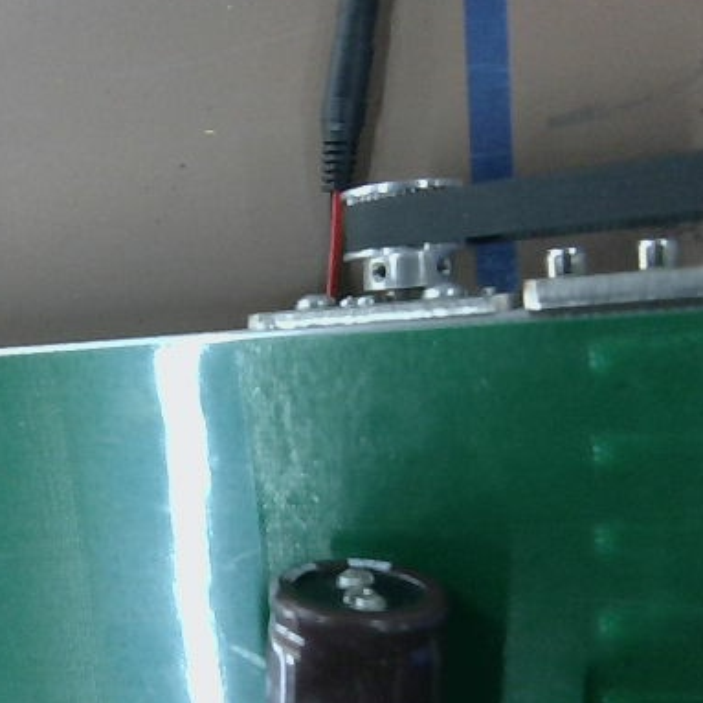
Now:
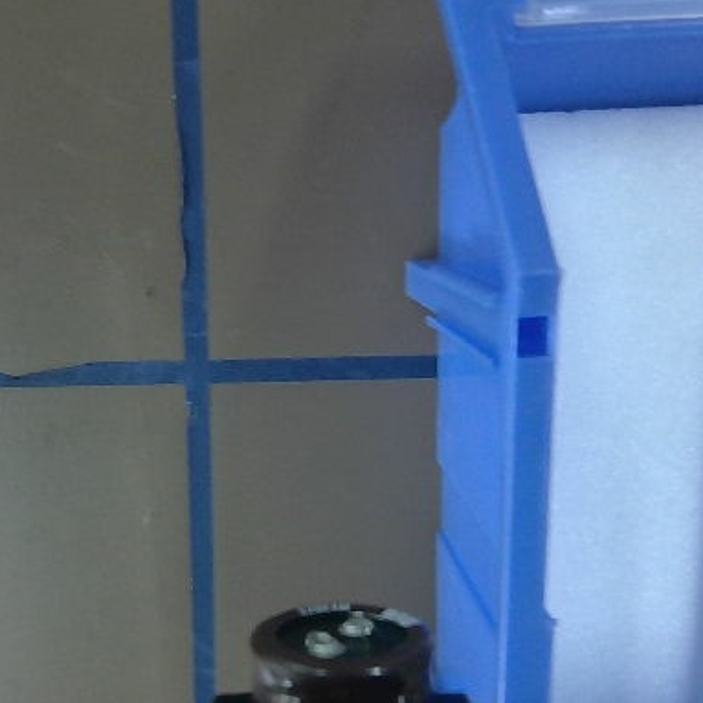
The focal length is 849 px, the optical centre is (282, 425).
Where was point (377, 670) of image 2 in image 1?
moved
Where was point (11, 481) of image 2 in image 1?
out of view
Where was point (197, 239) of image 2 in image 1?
out of view
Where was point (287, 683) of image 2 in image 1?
moved
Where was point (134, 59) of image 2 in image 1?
out of view
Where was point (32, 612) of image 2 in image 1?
out of view
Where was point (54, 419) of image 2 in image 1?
out of view
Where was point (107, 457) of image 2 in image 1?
out of view
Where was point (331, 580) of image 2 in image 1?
out of view
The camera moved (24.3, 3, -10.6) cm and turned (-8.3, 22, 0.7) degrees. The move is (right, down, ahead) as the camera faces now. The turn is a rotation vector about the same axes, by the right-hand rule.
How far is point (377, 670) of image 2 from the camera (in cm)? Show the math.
Same point in image 1: it moved, so can't triangulate
Depth by eye ≈ 13.1 cm
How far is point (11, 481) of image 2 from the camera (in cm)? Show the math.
Same point in image 1: out of view, so can't triangulate
Depth by eye ≈ 35.5 cm
